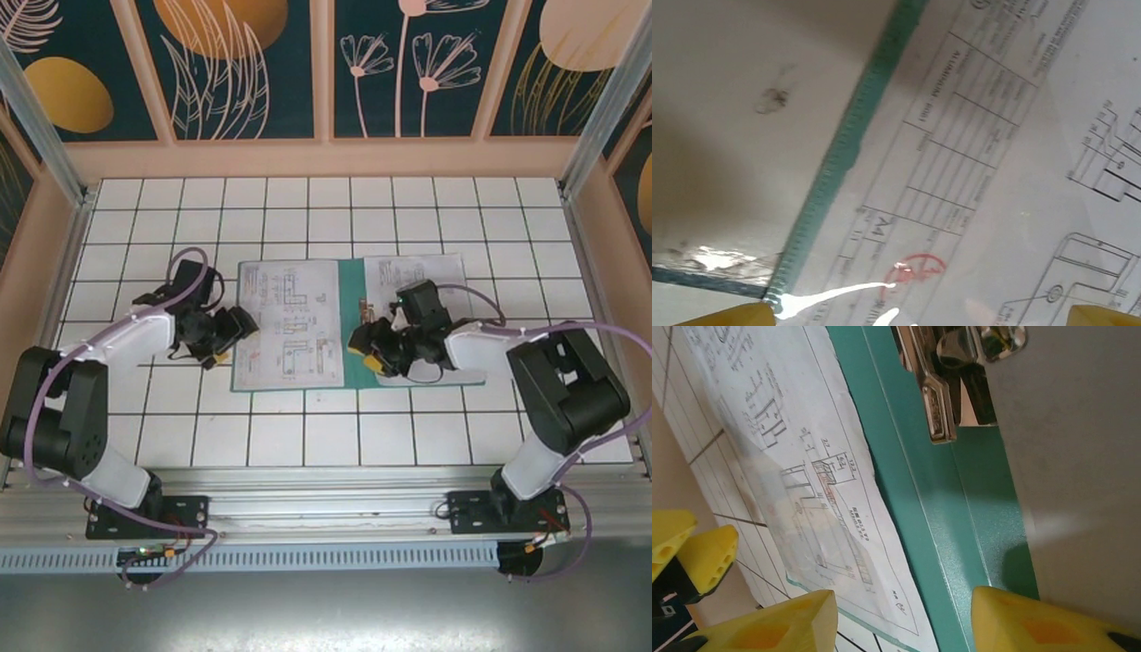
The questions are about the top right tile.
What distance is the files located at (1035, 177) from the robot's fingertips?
75 millimeters
